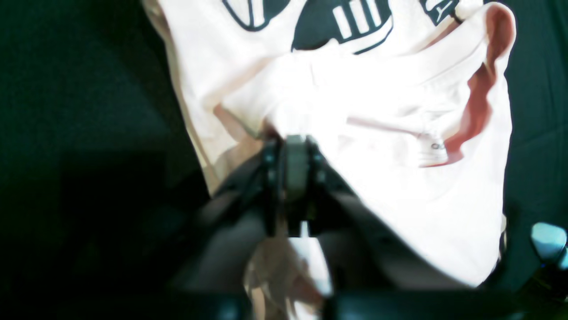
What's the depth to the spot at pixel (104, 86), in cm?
11.3 centimetres
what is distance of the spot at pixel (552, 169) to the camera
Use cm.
30.7 centimetres
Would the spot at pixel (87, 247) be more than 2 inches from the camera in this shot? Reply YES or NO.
YES
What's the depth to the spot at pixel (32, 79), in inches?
4.0 inches
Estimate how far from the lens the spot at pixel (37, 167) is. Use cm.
10.8 centimetres
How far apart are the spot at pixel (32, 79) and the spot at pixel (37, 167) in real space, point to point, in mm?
39 millimetres
